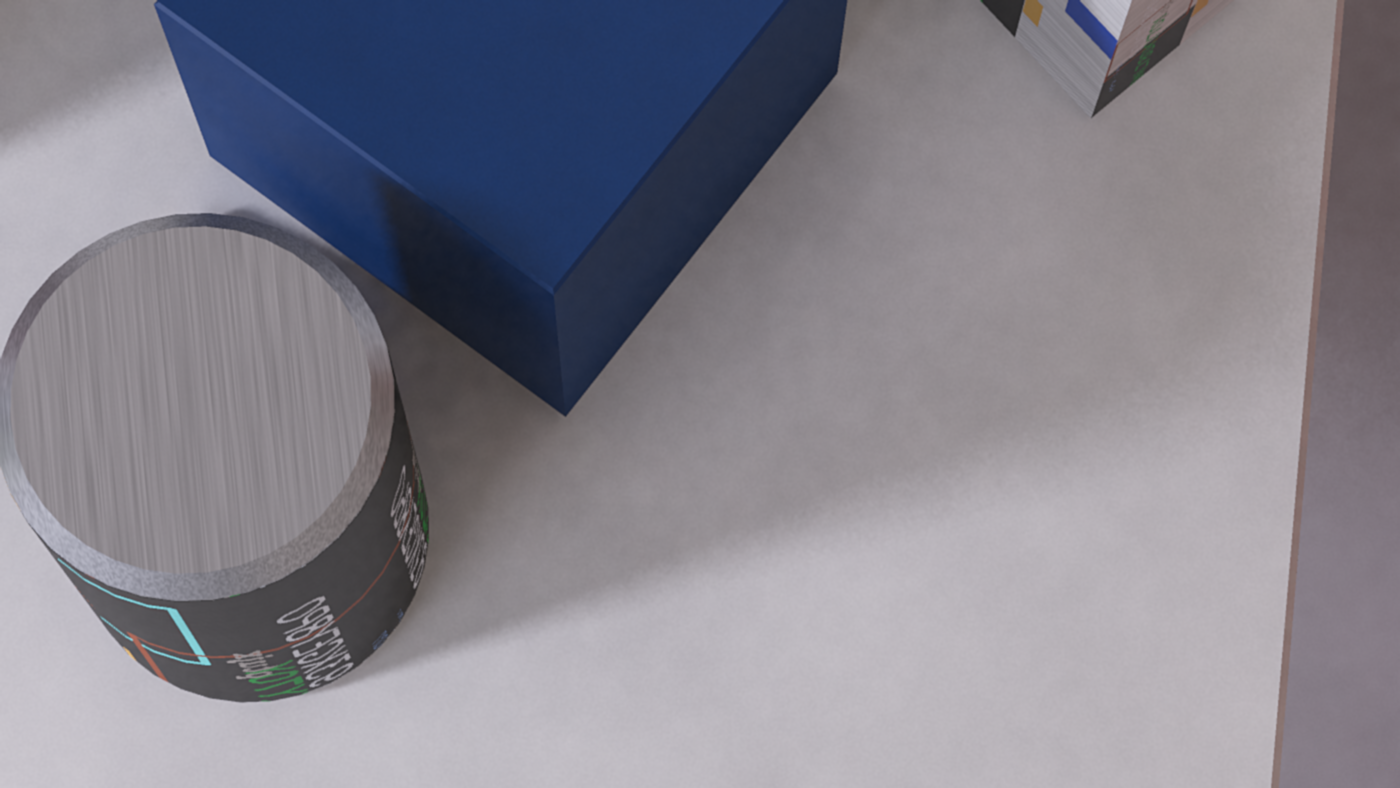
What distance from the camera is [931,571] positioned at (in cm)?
75.1

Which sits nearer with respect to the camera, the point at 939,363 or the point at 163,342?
the point at 163,342

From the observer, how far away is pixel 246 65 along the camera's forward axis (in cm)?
68.3

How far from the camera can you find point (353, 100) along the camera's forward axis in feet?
2.24

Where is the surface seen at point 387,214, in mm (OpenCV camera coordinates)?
(-63, -36, 707)

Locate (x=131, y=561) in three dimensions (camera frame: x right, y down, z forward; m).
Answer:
(-0.103, 0.030, 0.637)

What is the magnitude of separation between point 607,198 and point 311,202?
3.68 inches

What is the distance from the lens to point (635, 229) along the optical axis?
0.70 meters

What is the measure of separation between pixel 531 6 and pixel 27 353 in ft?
0.40

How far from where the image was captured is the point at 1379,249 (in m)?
1.46

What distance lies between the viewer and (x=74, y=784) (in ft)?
2.42

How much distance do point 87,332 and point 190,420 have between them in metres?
0.03

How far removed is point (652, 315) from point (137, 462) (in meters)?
0.16

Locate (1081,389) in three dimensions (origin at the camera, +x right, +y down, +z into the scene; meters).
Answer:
(0.082, -0.001, 0.762)

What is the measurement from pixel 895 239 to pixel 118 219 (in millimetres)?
170

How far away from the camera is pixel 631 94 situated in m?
0.68

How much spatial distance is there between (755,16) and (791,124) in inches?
3.37

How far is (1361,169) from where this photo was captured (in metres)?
1.46

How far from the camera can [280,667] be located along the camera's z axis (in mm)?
707

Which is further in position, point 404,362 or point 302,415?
point 404,362
